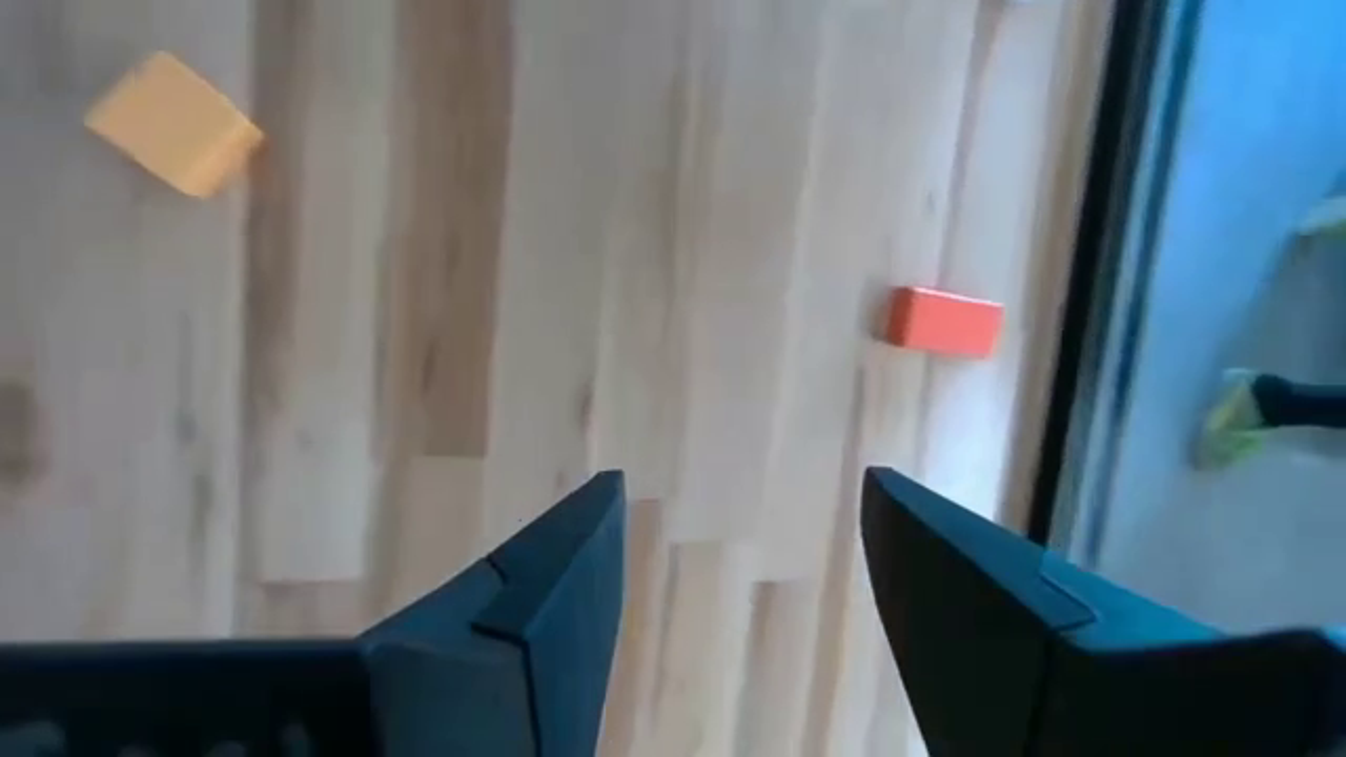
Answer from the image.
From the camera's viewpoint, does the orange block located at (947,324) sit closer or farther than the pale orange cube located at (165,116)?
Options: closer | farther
farther
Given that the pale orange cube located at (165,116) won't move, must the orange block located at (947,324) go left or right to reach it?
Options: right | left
left
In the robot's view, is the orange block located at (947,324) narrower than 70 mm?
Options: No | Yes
Yes
